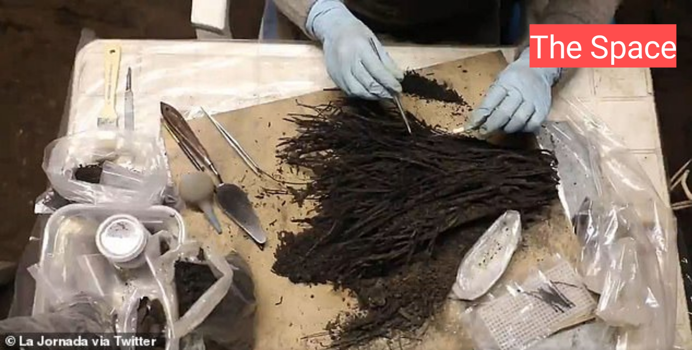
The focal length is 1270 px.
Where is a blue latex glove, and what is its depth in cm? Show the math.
Location: (516, 98)
Opposite edges: (480, 131), (559, 68)
Size in pixels = √((559 − 480)² + (131 − 68)²) = 101 px
Actual size ≈ 14.5 cm
Distance from the camera = focal length × actual size / size in pixels = 1270 × 14.5 / 101 = 182.3 cm
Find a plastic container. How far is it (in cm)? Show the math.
Location: (85, 255)
Opposite edges: (36, 280), (175, 211)
Size in pixels = √((175 − 36)² + (280 − 211)²) = 155 px
Actual size ≈ 20.7 cm
Distance from the camera = focal length × actual size / size in pixels = 1270 × 20.7 / 155 = 169.6 cm
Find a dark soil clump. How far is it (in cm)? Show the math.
Location: (430, 88)
Opposite edges: (402, 80), (468, 105)
Size in pixels = √((468 − 402)² + (105 − 80)²) = 71 px
Actual size ≈ 10.6 cm
Distance from the camera = focal length × actual size / size in pixels = 1270 × 10.6 / 71 = 189.6 cm
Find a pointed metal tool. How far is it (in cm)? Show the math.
Location: (393, 93)
Opposite edges: (371, 37), (411, 133)
Size in pixels = √((411 − 371)² + (133 − 37)²) = 104 px
Actual size ≈ 15.0 cm
Distance from the camera = focal length × actual size / size in pixels = 1270 × 15.0 / 104 = 183.2 cm
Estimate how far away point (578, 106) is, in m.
1.901
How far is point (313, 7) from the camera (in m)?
1.916
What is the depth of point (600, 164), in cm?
185.3
